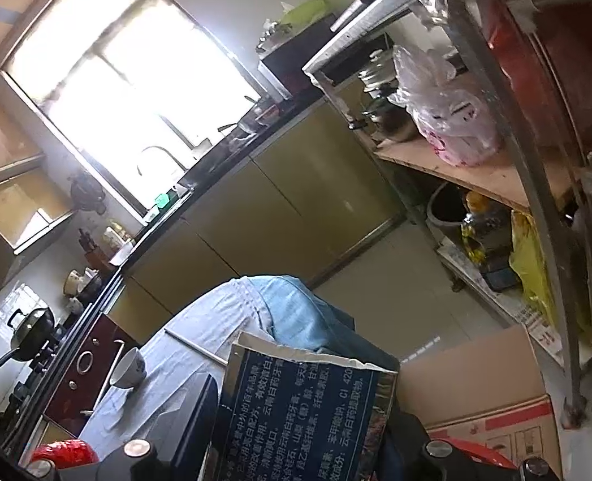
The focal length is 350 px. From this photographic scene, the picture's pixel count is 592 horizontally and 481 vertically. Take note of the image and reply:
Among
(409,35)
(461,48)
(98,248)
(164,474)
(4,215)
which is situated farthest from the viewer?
(98,248)

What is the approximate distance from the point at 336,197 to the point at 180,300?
0.939 metres

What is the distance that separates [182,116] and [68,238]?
3.716 ft

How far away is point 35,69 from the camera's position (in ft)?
5.506

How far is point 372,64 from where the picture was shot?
1.147 meters

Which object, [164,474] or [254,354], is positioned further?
[254,354]

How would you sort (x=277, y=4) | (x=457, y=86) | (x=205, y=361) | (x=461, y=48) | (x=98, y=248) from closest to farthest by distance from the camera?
(x=461, y=48) → (x=457, y=86) → (x=205, y=361) → (x=277, y=4) → (x=98, y=248)

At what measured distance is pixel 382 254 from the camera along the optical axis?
1.616 meters

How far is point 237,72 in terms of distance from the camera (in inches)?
77.73

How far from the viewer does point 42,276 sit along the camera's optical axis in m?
1.741

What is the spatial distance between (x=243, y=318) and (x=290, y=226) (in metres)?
1.041

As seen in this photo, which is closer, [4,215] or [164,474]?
[164,474]

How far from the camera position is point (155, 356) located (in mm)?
800

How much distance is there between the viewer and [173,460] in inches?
2.75

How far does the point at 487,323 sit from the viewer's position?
938mm

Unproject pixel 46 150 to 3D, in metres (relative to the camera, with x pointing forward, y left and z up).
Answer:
(1.840, 1.646, 0.673)

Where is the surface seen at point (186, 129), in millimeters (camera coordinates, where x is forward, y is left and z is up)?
(2045, 676, 713)

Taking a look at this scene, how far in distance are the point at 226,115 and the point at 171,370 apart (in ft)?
5.751

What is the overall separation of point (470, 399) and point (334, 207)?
1290 millimetres

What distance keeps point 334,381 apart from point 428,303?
3.940 ft

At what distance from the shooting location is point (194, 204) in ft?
5.119

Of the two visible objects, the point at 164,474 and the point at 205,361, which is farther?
the point at 205,361

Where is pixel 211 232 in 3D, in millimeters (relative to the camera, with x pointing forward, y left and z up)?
(1610, 398, 43)
